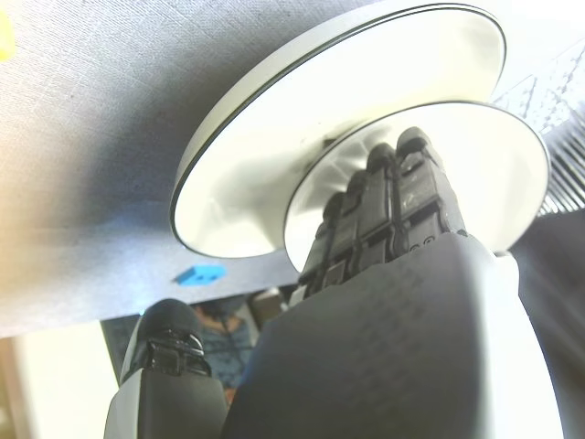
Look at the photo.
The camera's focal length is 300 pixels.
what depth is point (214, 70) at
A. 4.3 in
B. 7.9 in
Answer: A
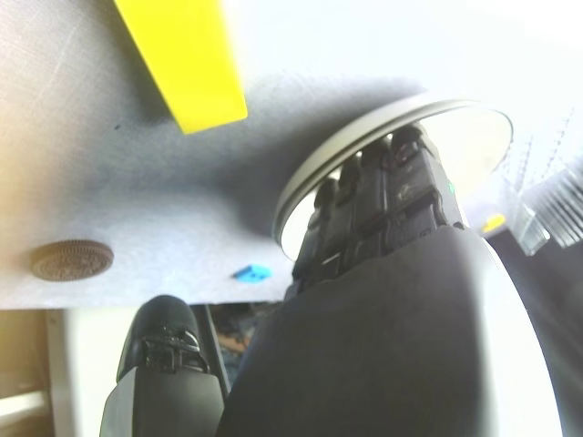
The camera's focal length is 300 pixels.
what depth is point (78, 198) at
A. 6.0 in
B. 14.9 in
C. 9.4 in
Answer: A
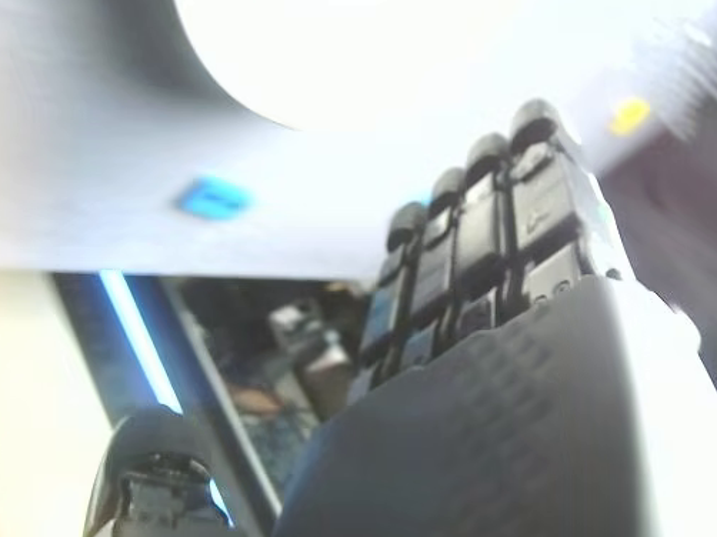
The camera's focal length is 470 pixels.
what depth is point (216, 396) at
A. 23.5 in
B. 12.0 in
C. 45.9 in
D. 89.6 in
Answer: A
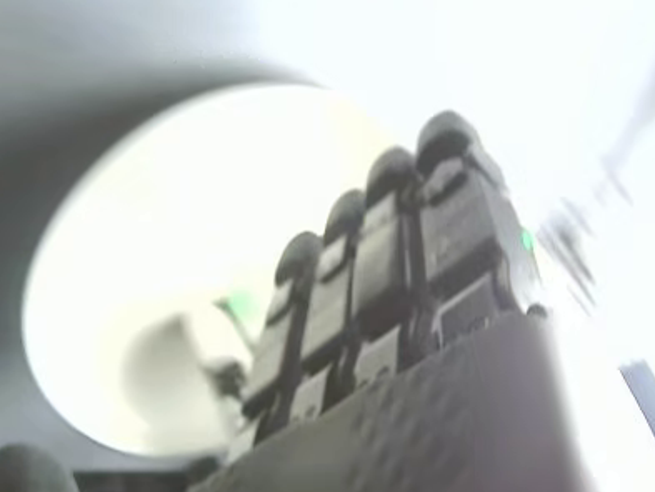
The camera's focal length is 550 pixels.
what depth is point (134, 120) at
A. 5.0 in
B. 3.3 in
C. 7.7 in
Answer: C
